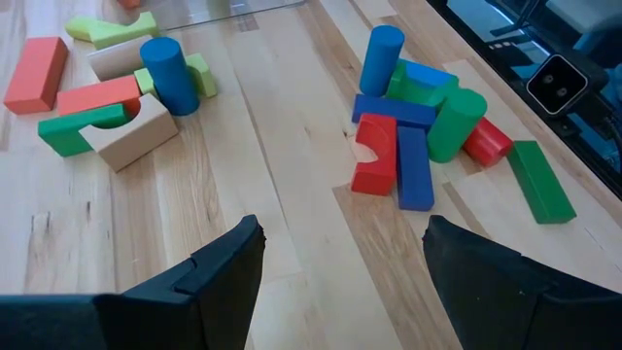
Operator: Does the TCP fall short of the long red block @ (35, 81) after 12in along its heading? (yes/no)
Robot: No
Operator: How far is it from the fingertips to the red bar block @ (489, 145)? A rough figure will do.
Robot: 21cm
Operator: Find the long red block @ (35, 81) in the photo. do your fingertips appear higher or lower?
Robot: Lower
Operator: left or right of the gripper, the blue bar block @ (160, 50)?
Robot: Left
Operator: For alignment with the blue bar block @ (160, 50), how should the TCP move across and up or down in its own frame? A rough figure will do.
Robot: Left 13cm, then up 7cm
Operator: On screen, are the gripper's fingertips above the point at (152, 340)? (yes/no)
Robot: Yes
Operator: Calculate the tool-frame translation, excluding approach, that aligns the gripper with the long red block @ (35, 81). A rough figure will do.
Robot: Left 26cm, then up 4cm
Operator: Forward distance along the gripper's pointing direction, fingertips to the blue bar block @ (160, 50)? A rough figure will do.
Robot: 17cm
